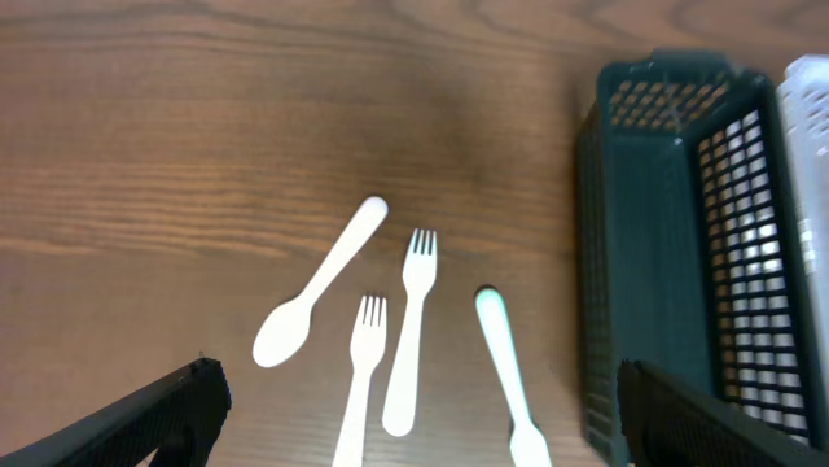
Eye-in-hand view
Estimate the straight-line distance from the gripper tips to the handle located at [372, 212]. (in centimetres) Approx. 26.6 centimetres
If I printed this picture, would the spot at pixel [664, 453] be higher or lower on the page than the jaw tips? Lower
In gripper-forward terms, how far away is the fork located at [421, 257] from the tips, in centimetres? Approx. 22.8 centimetres
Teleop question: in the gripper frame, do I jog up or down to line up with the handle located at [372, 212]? Down
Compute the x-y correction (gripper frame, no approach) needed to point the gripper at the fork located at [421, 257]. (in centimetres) Right 0.4 centimetres and down 9.6 centimetres
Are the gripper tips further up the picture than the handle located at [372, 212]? No
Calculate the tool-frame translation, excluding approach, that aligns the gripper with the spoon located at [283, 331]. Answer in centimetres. Left 10.5 centimetres and down 14.2 centimetres
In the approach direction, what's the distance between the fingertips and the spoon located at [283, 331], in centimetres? Approx. 19.2 centimetres
